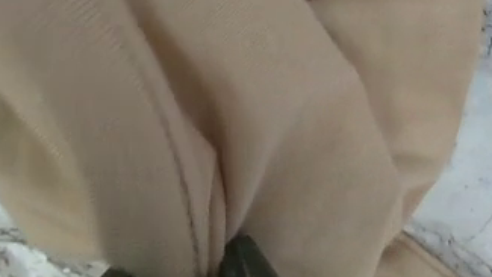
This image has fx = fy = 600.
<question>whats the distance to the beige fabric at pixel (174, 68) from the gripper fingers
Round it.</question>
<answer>5 centimeters.</answer>
